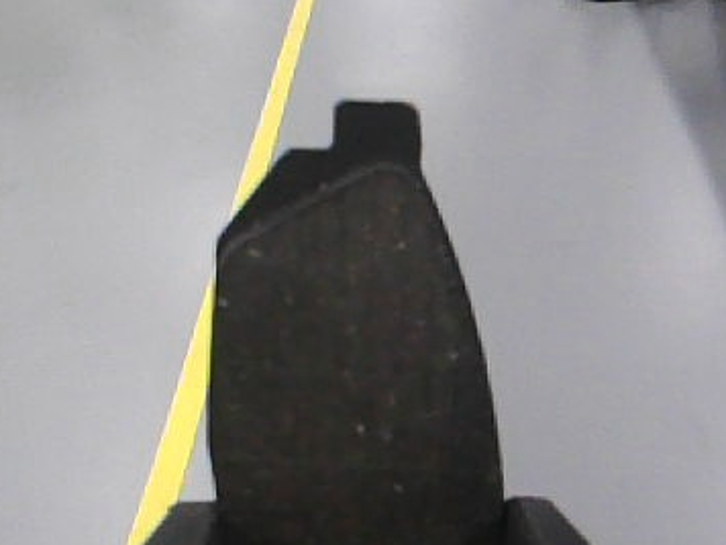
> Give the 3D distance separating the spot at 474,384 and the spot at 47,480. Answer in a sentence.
The distance is about 5 ft.
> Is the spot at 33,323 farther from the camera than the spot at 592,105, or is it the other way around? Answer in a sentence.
It's the spot at 592,105.
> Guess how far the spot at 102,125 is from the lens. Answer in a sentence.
I'd say 9 ft.
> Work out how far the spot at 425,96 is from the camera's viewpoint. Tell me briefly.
Approximately 8 ft.
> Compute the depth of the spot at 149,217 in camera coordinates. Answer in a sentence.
Its depth is about 7 ft.
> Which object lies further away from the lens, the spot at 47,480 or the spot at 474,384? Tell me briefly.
Looks like the spot at 47,480.
